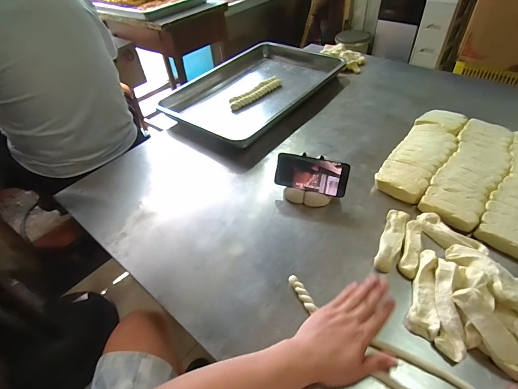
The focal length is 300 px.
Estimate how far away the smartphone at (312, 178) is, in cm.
67.6
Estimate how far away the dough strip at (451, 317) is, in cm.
46.8
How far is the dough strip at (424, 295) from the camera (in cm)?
49.3
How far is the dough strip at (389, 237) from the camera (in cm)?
58.1
